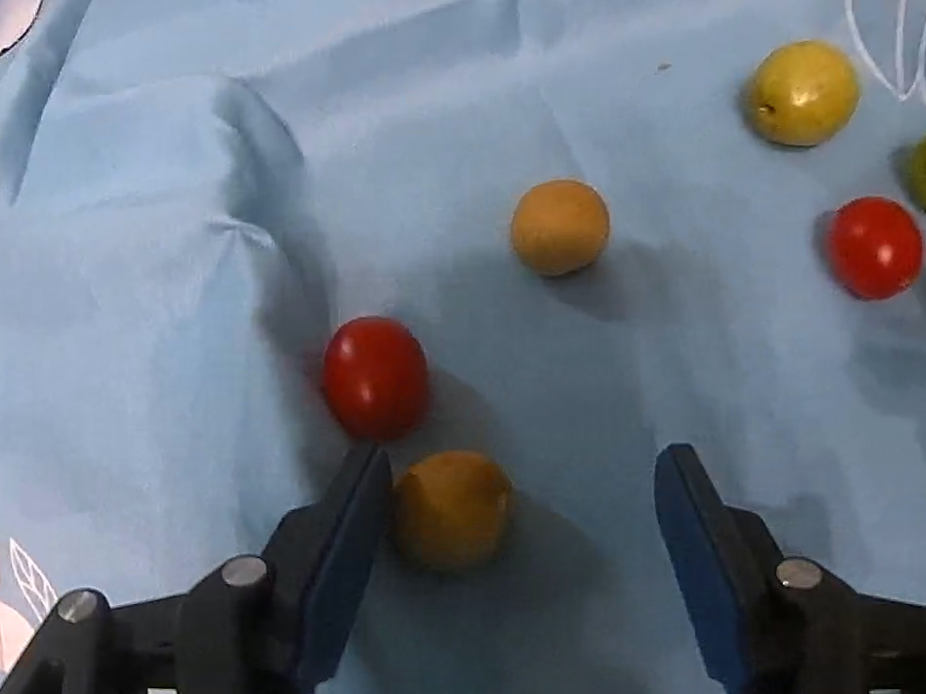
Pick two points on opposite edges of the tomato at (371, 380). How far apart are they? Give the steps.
Actual size ~ 2.6 cm
Endpoints: (320, 380), (428, 380)
Size in pixels = 428 - 320 = 108 px
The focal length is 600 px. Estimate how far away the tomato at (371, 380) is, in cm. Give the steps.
Distance = focal length * actual size / size in pixels = 600 * 2.6 / 108 = 14.4 cm
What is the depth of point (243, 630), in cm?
6.1
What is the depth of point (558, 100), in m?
0.201
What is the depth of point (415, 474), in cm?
11.7
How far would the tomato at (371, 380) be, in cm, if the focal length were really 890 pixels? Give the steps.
Distance = focal length * actual size / size in pixels = 890 * 2.6 / 108 = 21.4 cm
